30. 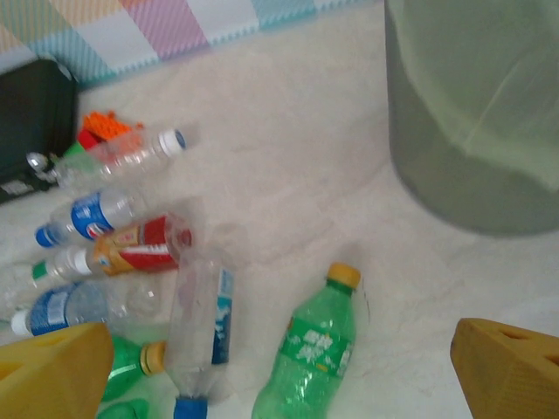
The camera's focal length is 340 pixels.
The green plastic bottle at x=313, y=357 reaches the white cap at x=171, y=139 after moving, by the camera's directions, 16 centimeters to the left, 20 centimeters up and 14 centimeters forward.
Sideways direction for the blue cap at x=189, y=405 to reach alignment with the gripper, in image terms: right.
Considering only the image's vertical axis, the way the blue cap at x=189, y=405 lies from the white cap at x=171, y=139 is down.
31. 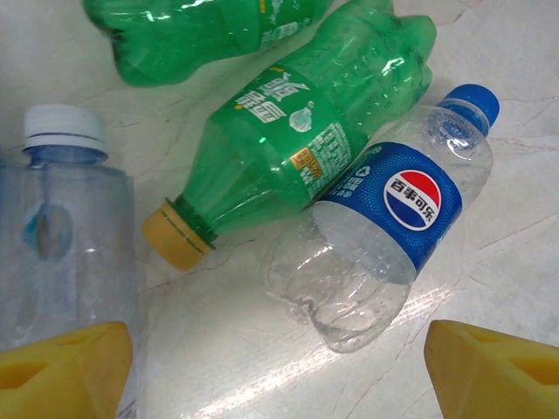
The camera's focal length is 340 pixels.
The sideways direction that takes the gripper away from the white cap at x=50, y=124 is right.
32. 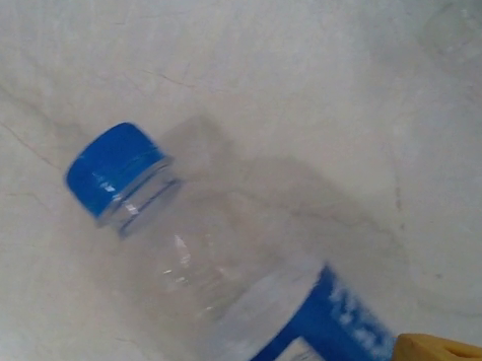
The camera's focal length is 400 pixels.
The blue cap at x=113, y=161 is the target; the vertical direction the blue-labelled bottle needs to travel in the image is up.
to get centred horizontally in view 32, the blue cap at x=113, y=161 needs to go right.
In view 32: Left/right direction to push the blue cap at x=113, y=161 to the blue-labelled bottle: right.
